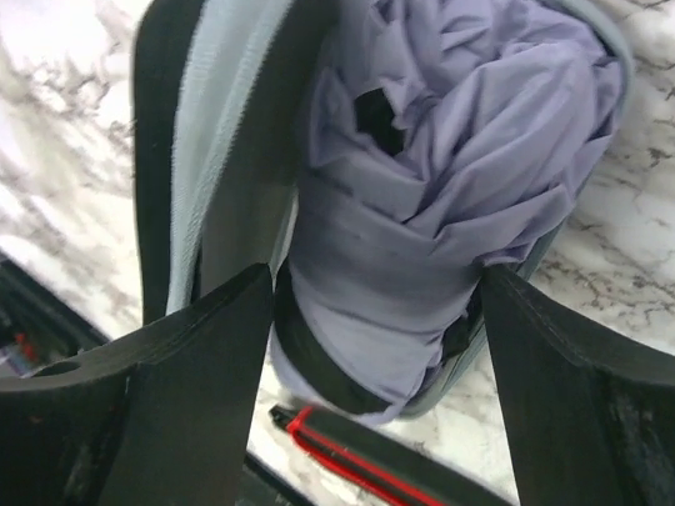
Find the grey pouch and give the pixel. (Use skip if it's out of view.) (218, 119)
